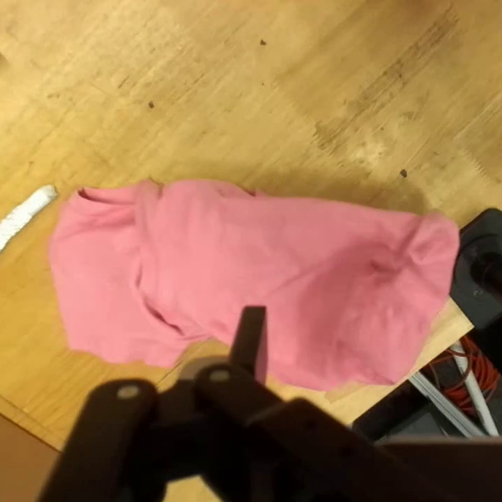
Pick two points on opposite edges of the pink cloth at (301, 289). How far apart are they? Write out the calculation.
Physical size ≈ 30.5 cm
Endpoints: (49, 257), (441, 308)
Apparent size = √((441 - 49)² + (308 - 257)²) = 395 px
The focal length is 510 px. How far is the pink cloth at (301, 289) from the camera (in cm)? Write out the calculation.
Distance from the camera = focal length · physical size / apparent size = 510 · 30.5 / 395 = 39.4 cm
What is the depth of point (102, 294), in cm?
39.7
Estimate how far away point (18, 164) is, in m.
0.379
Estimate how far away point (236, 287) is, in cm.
37.1
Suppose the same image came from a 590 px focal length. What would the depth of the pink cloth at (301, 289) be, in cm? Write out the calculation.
Distance from the camera = focal length · physical size / apparent size = 590 · 30.5 / 395 = 45.6 cm
